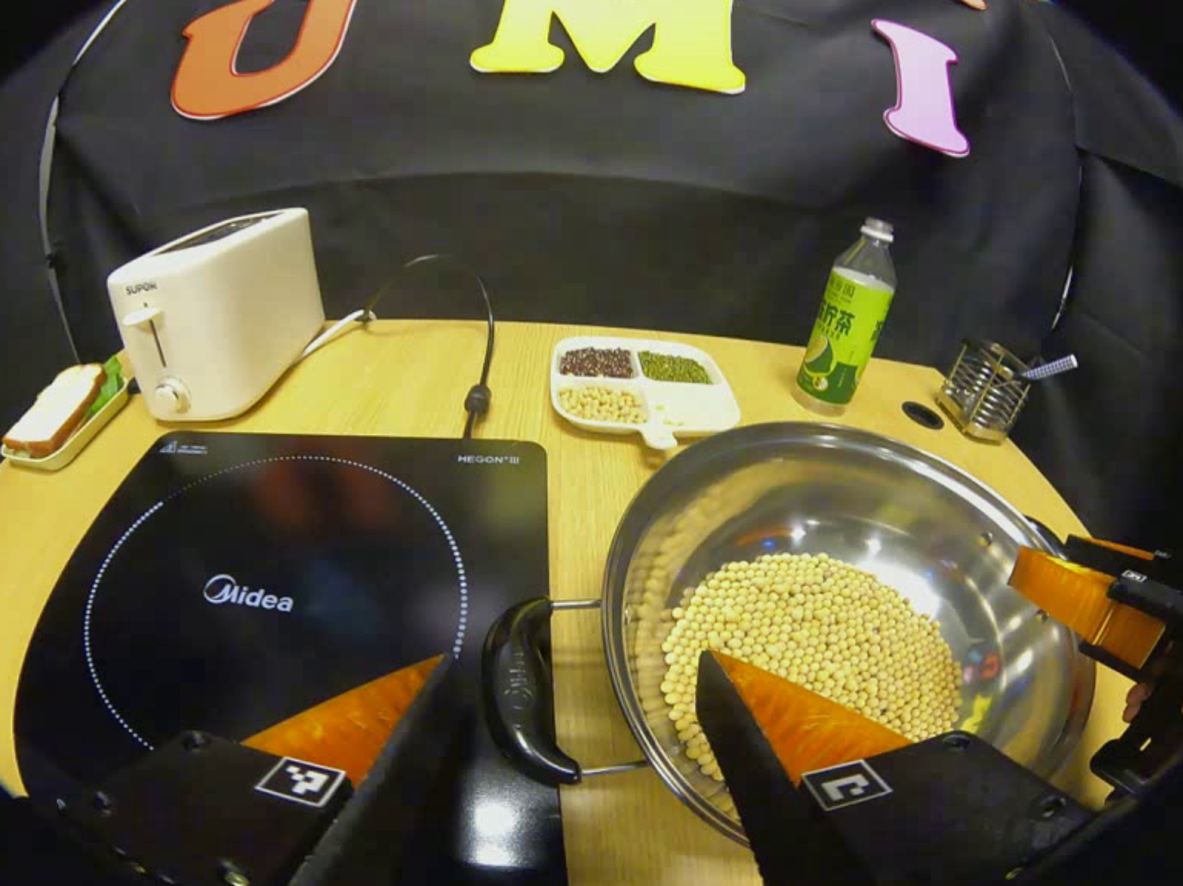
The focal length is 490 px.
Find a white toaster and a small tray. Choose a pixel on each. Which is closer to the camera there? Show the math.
White toaster: pixel (219, 308), depth ≈ 28.2 cm
Small tray: pixel (691, 408), depth ≈ 39.5 cm
Comparison: 28.2 < 39.5
Closer: white toaster
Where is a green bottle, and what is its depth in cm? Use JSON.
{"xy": [862, 282], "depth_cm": 35.0}
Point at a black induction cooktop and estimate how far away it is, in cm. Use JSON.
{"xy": [294, 562], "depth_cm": 19.1}
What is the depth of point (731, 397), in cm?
42.1
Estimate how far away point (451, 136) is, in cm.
45.3
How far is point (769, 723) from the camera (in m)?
0.099
